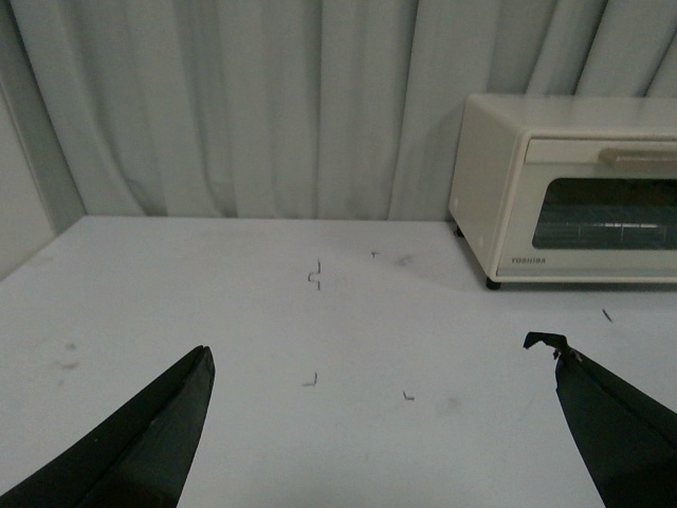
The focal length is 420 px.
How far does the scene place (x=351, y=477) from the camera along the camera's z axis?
340 mm

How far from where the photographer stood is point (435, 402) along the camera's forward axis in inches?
15.96

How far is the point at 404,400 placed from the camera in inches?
16.05

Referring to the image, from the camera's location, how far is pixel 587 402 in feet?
0.291

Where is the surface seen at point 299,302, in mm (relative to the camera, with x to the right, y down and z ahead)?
(-48, 53, 533)

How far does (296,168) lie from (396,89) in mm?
183

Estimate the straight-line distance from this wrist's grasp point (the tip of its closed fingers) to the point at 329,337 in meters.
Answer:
0.389

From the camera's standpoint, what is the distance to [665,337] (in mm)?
482

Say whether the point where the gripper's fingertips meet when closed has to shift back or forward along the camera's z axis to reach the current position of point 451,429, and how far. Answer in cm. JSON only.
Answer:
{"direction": "forward", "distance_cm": 27.9}

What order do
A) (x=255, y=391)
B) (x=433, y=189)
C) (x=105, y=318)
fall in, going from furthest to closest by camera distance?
(x=433, y=189)
(x=105, y=318)
(x=255, y=391)

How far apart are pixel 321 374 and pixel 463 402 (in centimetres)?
14.3

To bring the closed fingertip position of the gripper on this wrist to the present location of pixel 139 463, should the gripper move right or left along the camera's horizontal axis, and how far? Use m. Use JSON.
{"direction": "left", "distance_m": 0.042}

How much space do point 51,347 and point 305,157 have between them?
0.403m

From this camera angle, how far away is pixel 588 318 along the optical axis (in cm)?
51.1

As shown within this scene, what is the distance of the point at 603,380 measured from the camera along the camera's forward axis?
8.5 cm

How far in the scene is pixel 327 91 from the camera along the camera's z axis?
1.883 ft

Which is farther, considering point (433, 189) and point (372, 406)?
point (433, 189)

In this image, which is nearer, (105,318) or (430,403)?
(430,403)

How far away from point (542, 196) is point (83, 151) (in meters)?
0.629

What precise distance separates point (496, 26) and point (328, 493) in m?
0.563

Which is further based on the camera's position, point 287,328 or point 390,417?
point 287,328

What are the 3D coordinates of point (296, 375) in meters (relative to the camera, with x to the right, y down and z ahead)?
(-0.042, 0.118, 0.433)

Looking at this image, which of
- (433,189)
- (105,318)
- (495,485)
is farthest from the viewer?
(433,189)

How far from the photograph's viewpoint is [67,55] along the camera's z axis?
1.764 ft

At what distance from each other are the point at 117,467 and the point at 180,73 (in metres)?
0.594

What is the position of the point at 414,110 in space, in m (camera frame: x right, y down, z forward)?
(0.106, -0.208, 0.587)

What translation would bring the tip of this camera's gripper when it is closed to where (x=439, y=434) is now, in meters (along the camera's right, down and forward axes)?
(0.082, 0.134, 0.274)
